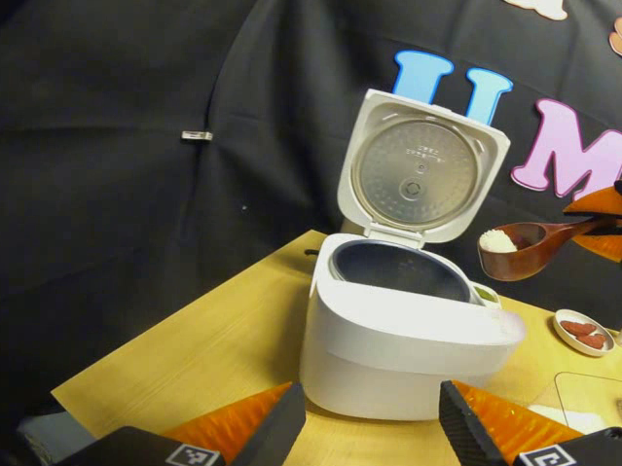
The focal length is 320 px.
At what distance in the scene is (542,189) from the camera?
672 millimetres

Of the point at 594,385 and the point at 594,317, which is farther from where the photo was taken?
the point at 594,317

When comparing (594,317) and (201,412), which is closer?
(201,412)

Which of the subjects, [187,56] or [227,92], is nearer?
[187,56]

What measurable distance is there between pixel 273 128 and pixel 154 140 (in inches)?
13.60

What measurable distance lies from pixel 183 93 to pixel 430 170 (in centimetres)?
69.8

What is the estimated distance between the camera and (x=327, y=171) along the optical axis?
2.824 ft

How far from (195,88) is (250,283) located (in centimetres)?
63.7

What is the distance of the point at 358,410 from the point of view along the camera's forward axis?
28.9 centimetres

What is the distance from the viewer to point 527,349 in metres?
0.483

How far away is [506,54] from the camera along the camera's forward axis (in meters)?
0.605

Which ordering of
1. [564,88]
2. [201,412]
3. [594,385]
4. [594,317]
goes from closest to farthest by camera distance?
[201,412]
[594,385]
[564,88]
[594,317]

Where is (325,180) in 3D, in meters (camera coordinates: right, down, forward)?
(0.038, -0.169, 0.870)

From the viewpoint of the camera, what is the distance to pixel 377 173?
0.472m

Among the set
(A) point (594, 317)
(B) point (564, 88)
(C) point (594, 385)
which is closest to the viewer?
(C) point (594, 385)

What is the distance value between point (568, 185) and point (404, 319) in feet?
2.529

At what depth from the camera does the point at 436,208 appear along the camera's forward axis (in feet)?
1.582

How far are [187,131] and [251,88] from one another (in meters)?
0.239

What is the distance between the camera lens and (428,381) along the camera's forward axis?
10.05 inches

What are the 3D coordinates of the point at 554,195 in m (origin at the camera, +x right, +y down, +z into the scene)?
(0.662, -0.131, 0.662)

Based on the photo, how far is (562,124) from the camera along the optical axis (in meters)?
0.597

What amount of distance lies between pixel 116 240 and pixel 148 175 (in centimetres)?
21.2

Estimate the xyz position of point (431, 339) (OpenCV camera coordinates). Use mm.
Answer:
(100, 103, 235)
